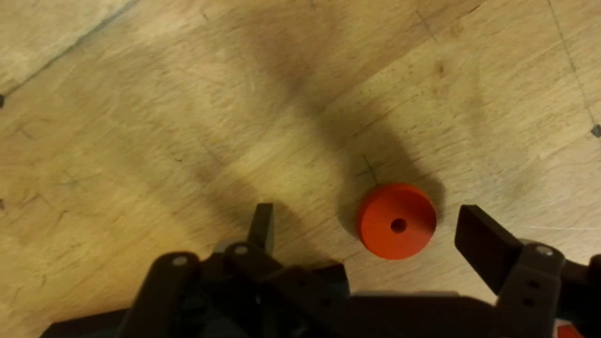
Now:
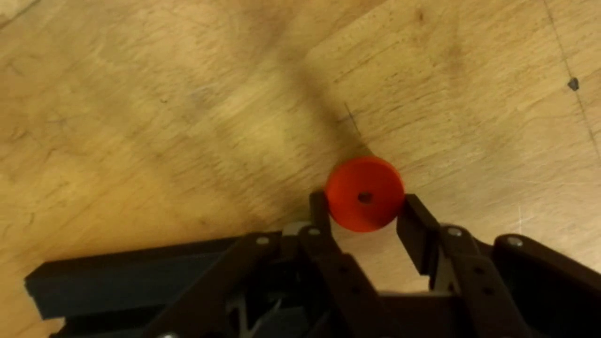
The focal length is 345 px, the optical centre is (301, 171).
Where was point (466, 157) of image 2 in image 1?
[488, 205]
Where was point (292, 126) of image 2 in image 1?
[310, 181]
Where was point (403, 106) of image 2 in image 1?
[423, 157]
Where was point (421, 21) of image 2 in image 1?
[441, 74]
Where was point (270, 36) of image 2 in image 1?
[287, 93]
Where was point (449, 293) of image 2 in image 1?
on the gripper
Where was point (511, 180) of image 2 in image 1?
[534, 227]
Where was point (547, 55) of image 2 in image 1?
[570, 103]
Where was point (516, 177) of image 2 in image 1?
[540, 223]
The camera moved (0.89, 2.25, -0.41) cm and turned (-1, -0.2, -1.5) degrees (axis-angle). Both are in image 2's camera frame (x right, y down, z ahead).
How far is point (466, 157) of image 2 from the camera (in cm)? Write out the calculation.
Match in image 1: (488, 205)
Lens distortion: small
Without the rotation = (488, 205) rotated by (1, 0.2, 1.5) degrees = (488, 204)
Parallax in y = 204 - 157 = 47 px
Pixels from centre = 204 - 171 = 33 px
Depth = (focal length · move down - pixels from centre · move ahead) / parallax = (345 · 2.25 - 33 · (-0.41)) / 47 = (776.25 - (-13.53)) / 47 = 789.78 / 47 = 16.8 cm
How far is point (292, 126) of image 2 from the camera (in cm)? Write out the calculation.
Match in image 1: (310, 181)
Lens distortion: small
Without the rotation = (310, 181) rotated by (1, 0.2, 1.5) degrees = (311, 175)
Parallax in y = 175 - 126 = 49 px
Pixels from centre = 175 - 171 = 4 px
Depth = (focal length · move down - pixels from centre · move ahead) / parallax = (345 · 2.25 - 4 · (-0.41)) / 49 = (776.25 - (-1.64)) / 49 = 777.89 / 49 = 15.9 cm
